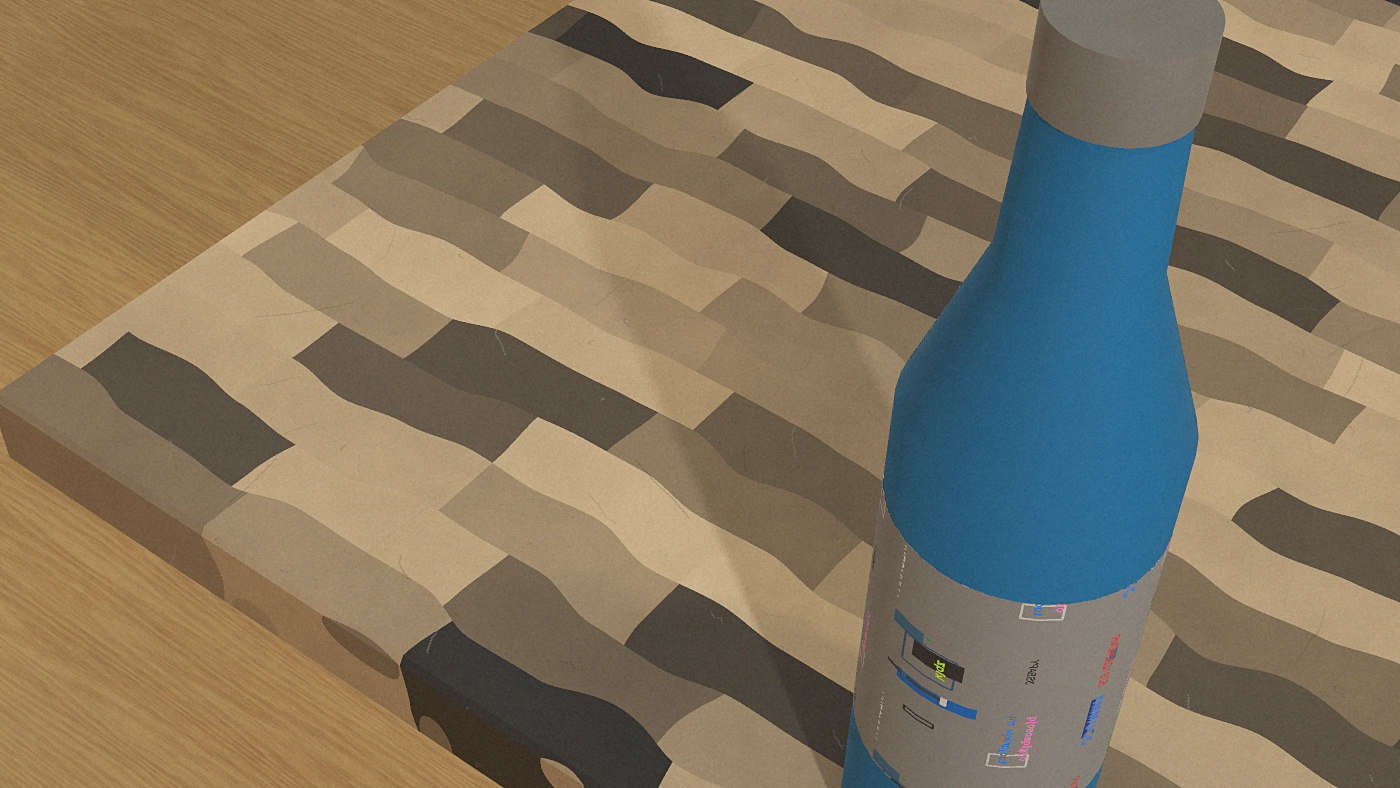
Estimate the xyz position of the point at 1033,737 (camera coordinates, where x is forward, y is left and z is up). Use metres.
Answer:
(0.397, -0.071, -0.073)

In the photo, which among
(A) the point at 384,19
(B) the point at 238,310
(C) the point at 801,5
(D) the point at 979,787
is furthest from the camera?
(A) the point at 384,19

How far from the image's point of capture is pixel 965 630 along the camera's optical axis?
0.38m

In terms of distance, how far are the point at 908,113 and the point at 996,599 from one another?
0.34m

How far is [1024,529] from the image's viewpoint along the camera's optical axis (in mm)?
352

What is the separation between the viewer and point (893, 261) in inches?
24.35

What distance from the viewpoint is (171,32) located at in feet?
5.96

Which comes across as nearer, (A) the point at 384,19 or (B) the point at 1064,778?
(B) the point at 1064,778

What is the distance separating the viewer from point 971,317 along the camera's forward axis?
0.35 meters

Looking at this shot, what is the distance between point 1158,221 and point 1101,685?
0.12 meters

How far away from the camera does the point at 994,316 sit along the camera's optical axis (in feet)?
1.12

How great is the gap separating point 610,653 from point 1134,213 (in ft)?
0.75

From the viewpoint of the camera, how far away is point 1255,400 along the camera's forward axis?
1.888ft

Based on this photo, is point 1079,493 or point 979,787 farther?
point 979,787

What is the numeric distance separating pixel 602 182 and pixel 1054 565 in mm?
322

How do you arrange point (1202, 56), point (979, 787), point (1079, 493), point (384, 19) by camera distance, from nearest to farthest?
point (1202, 56) → point (1079, 493) → point (979, 787) → point (384, 19)

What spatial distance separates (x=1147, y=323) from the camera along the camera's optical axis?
0.34 metres

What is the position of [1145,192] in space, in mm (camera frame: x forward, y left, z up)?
(316, -75, 34)

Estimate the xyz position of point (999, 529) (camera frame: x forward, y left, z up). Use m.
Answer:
(0.354, -0.057, -0.026)

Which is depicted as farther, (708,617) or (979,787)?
(708,617)

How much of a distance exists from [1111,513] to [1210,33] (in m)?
0.09

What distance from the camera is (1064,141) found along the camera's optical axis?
12.29 inches

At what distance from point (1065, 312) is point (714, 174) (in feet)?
1.08
